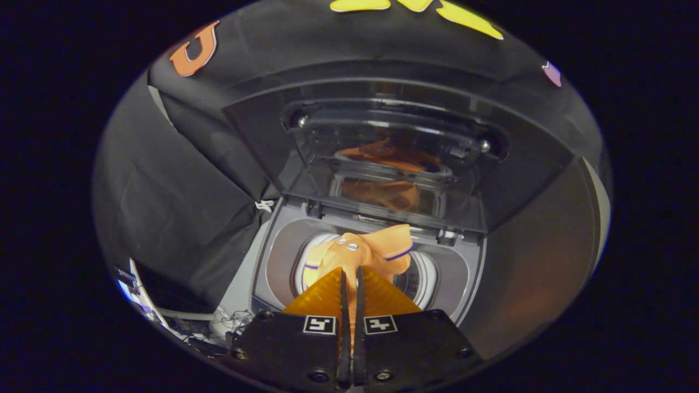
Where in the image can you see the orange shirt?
(361, 254)

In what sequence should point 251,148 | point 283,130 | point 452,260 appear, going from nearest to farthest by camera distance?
point 283,130
point 251,148
point 452,260

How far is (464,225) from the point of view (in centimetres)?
21.4

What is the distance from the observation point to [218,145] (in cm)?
60.4

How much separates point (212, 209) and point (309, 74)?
0.95 metres

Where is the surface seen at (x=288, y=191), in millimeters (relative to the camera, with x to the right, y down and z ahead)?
(-113, -12, 285)

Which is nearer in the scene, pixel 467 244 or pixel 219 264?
pixel 467 244

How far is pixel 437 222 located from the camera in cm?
22.8

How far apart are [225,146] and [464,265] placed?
38.26 inches

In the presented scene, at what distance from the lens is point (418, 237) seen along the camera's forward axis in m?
0.25

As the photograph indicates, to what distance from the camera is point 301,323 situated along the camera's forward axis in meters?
0.06

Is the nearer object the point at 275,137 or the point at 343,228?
the point at 275,137

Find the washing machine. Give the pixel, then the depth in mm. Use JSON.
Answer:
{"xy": [273, 262], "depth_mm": 273}

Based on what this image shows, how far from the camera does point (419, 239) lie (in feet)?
0.82

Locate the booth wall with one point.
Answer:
(163, 179)

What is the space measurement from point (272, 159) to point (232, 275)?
143.7 cm

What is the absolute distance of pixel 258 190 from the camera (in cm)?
100.8

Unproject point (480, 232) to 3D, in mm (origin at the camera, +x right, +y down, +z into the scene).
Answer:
(196, 61, 218)

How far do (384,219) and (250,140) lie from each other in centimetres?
22.9

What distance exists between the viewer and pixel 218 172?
0.69m
